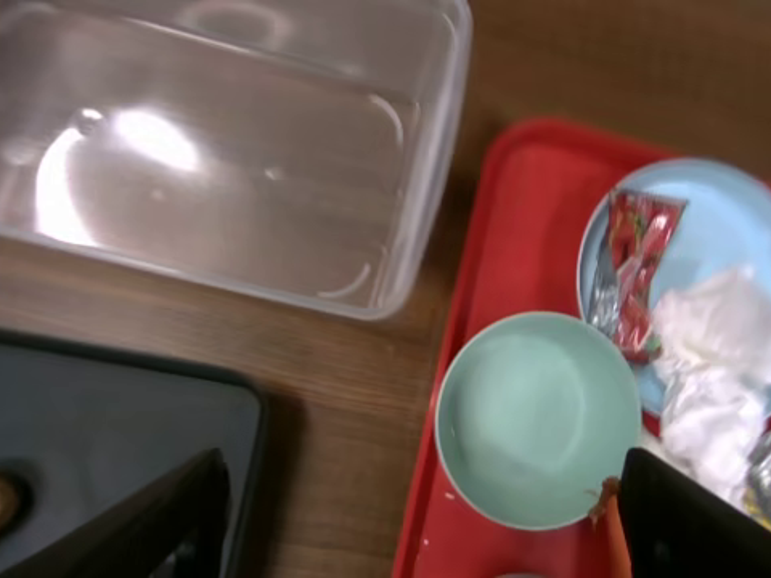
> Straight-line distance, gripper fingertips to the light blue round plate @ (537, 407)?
Approximately 25.4 centimeters
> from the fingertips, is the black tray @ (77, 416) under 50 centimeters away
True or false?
True
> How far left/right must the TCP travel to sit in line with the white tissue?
Right: 18.2 centimeters
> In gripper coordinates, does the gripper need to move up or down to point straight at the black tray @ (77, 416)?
Down
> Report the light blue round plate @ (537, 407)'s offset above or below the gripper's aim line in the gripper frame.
Down: 14.3 centimeters
